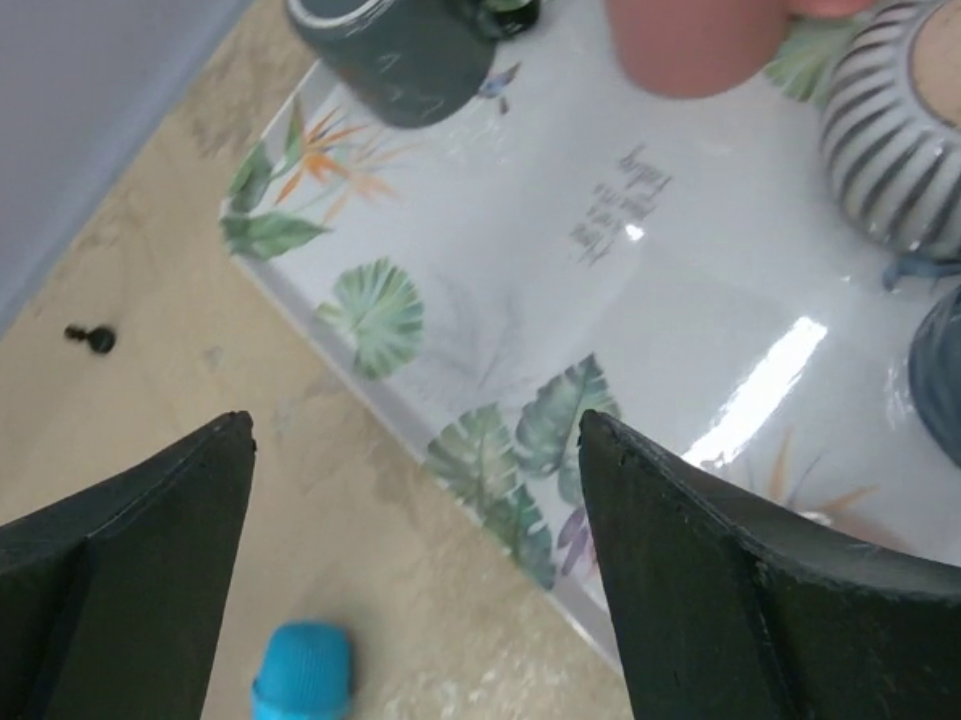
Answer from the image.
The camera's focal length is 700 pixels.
Is the dark grey glossy mug at <397, 15> the wrong answer to 'which is more to the left in this image, the dark grey glossy mug at <397, 15> or the salmon mug at <702, 2>?'
no
If the image were rotated 90 degrees counterclockwise, would the dark grey glossy mug at <397, 15> be below or above the salmon mug at <702, 2>?
below
